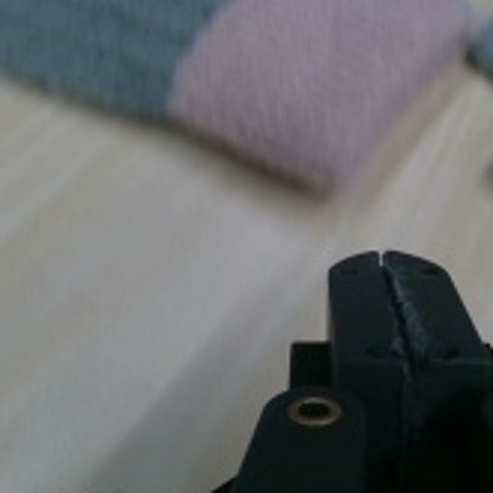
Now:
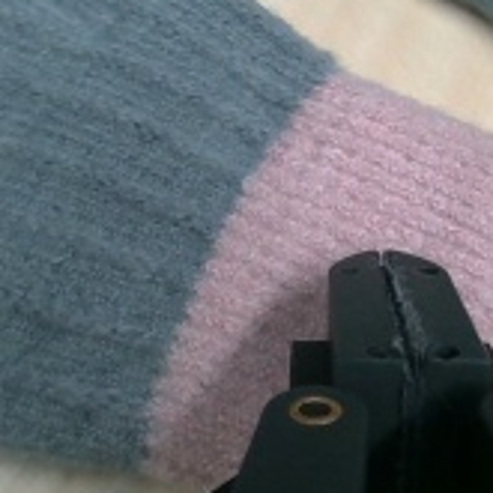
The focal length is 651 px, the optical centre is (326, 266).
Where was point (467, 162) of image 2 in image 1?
out of view
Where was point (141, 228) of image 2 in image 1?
hidden
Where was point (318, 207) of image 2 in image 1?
hidden
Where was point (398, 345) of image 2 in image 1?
on the gripper
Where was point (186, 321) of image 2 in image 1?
out of view
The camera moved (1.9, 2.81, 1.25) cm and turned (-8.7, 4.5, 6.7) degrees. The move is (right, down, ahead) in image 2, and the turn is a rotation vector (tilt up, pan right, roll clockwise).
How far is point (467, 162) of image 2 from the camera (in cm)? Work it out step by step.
Match in image 1: out of view, so can't triangulate
Depth ~ 14.3 cm
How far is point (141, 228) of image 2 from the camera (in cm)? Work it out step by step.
Match in image 1: hidden, so can't triangulate
Depth ~ 12.6 cm
